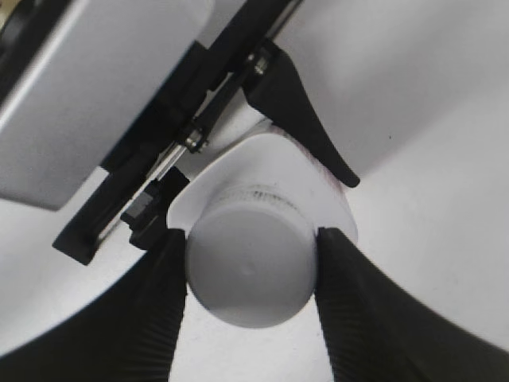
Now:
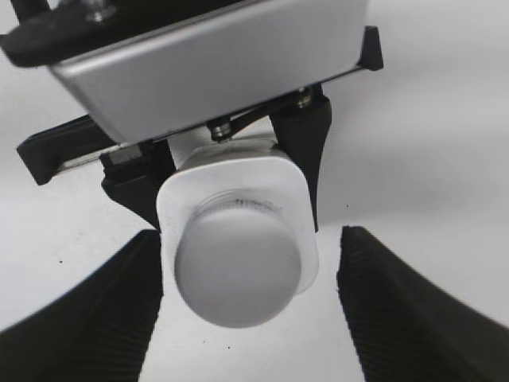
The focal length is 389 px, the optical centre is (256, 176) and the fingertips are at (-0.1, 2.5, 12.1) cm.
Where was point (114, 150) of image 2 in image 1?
[129, 206]
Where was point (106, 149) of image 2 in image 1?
[123, 207]
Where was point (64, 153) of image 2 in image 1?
[92, 228]
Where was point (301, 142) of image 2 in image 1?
[281, 105]
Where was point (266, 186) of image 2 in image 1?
[249, 171]
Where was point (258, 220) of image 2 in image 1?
[244, 212]
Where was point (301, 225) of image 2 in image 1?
[310, 191]
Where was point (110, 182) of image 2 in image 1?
[136, 234]
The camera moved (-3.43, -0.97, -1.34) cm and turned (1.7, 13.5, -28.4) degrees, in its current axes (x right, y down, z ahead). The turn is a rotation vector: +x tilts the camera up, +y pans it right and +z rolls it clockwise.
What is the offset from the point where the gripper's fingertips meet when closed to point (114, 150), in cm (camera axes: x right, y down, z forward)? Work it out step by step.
In image 1: (129, 206)
Lens distortion: small
Without the rotation = (129, 206) rotated by (-1.7, -13.5, 28.4) degrees = (19, 126)
Parallax in x = 19 - 114 = -95 px
Pixels from centre = 19 - 256 = -237 px
Depth = (focal length * move right - pixels from centre * move ahead) / parallax = (389 * (-3.43) - (-237) * (-1.34)) / (-95) = (-1334.27 - 317.58) / (-95) = -1651.85 / (-95) = 17.4 cm
Right of the camera = (x - centre x) * depth / focal length = (114 - 256) * 17.4 / 389 = -6.4 cm
Down from the camera = (y - centre y) * depth / focal length = (150 - 176) * 17.4 / 389 = -1.2 cm
From the fingertips = (right, down, depth) - fingertips = (-6.4, -1.2, 17.4) - (-0.1, 2.5, 12.1) = (-6.3, -3.7, 5.3) cm
Between the fingers? no
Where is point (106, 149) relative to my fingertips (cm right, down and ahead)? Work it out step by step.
In image 1: (123, 207)
Lens distortion: small
Without the rotation = (123, 207) rotated by (-1.7, -13.5, 28.4) degrees = (12, 123)
Parallax in x = 12 - 106 = -94 px
Pixels from centre = 12 - 256 = -244 px
Depth = (focal length * move right - pixels from centre * move ahead) / parallax = (389 * (-3.43) - (-244) * (-1.34)) / (-94) = (-1334.27 - 326.96) / (-94) = -1661.23 / (-94) = 17.7 cm
Right of the camera = (x - centre x) * depth / focal length = (106 - 256) * 17.7 / 389 = -6.8 cm
Down from the camera = (y - centre y) * depth / focal length = (149 - 176) * 17.7 / 389 = -1.2 cm
From the fingertips = (right, down, depth) - fingertips = (-6.8, -1.2, 17.7) - (-0.1, 2.5, 12.1) = (-6.7, -3.7, 5.6) cm
Between the fingers? no
